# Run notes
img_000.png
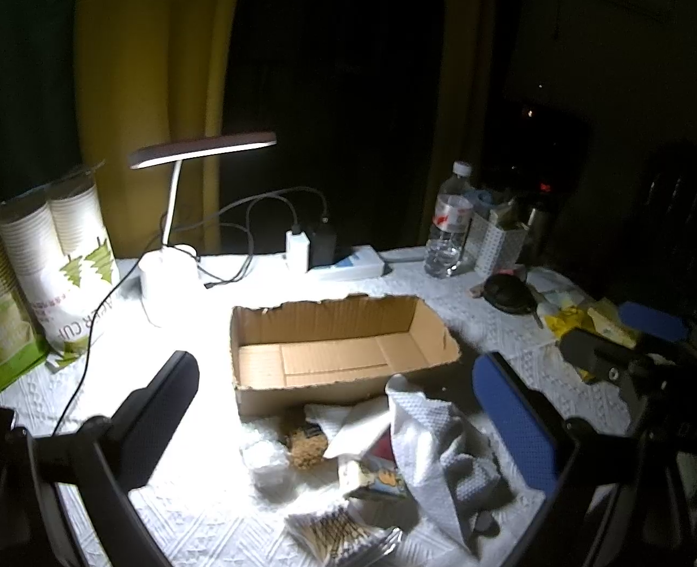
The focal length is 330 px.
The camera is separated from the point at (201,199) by 63 cm.
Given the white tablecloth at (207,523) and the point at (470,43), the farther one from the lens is the point at (470,43).
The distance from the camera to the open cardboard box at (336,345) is 46 cm.
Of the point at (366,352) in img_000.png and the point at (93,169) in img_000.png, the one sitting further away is the point at (366,352) in img_000.png.
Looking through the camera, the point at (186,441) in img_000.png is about 30 cm away.
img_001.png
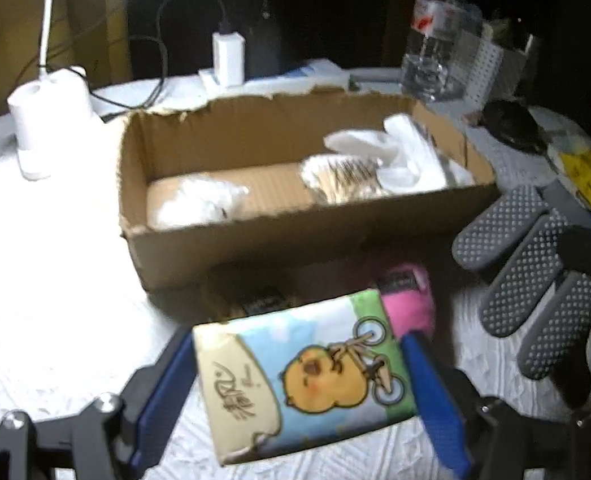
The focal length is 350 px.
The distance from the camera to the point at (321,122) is 30 cm.
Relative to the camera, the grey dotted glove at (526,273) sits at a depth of 14 cm.
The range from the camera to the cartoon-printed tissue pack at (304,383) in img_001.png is 10 cm.
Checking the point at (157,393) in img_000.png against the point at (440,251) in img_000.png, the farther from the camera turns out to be the point at (440,251) in img_000.png.
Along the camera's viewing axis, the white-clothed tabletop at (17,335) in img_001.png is 17 cm out.
